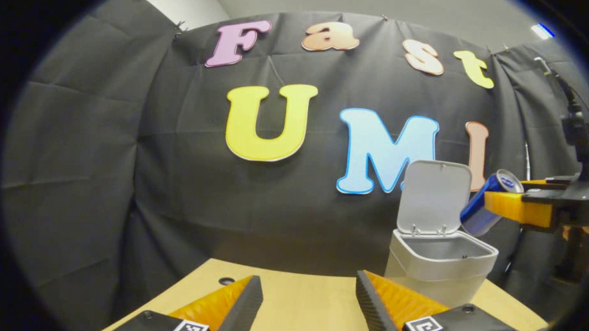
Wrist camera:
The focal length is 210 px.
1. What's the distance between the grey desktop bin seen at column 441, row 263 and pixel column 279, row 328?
42.9 centimetres
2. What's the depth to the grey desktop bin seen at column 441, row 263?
24.3 centimetres
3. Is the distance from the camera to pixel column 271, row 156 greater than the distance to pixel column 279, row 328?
Yes
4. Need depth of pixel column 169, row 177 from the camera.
80.3 centimetres
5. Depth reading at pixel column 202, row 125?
80.0 centimetres
